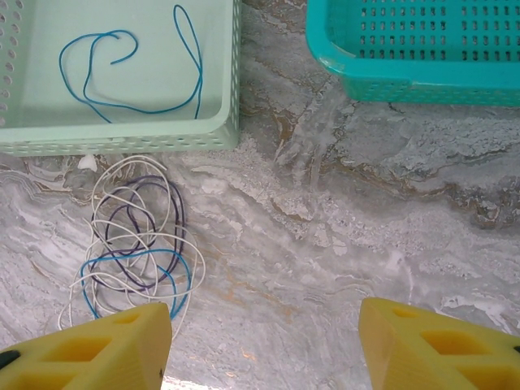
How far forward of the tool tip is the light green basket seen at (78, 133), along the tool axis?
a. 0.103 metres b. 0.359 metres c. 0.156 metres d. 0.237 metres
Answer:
c.
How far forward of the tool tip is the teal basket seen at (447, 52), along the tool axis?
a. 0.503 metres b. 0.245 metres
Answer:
b.
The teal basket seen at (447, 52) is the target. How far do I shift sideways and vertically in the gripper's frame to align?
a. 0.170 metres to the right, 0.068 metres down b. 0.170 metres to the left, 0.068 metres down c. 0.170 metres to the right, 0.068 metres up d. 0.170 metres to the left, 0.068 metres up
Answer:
c.
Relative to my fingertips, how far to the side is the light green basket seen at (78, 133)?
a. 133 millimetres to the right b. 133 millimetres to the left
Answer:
b.
